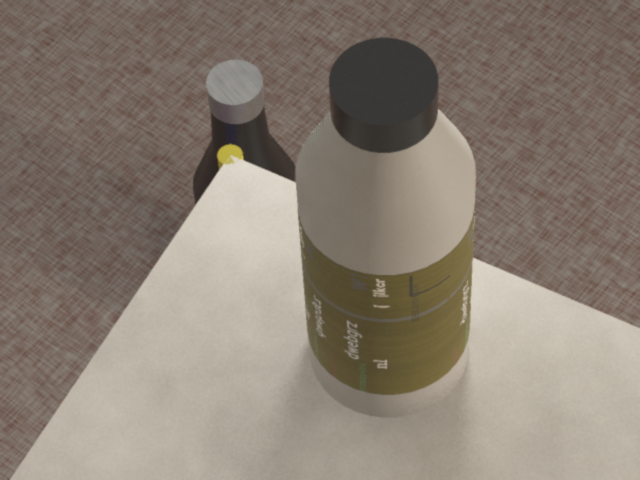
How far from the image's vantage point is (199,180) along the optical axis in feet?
4.018

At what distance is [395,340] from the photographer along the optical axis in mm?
663

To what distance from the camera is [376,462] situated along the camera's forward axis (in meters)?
0.695

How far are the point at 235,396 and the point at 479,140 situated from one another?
2.388 ft

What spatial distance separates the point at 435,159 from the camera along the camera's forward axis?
0.613 m

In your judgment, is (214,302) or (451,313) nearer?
(451,313)

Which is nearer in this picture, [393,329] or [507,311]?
[393,329]

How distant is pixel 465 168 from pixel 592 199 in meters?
0.773

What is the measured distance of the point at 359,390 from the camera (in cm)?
69.3

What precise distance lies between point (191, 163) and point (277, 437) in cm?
72.6

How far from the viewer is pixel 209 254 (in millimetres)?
741

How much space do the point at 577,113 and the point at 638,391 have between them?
735 millimetres

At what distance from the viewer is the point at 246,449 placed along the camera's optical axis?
2.295 ft

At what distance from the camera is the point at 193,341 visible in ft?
2.370

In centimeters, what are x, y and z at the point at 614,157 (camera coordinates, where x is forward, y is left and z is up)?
(140.6, -18.9, 5.3)

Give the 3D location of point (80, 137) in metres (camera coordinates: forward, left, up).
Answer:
(1.430, 0.156, 0.067)

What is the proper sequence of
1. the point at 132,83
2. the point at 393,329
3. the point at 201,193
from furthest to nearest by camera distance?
the point at 132,83 > the point at 201,193 > the point at 393,329
